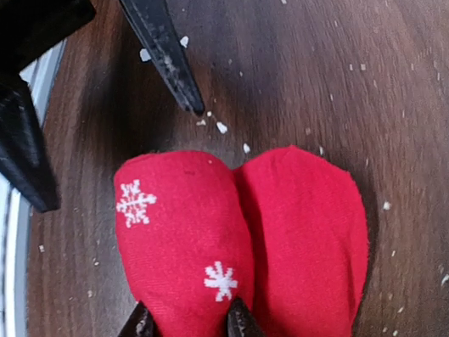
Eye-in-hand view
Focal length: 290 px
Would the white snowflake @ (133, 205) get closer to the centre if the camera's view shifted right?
no
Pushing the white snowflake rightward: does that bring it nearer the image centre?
yes
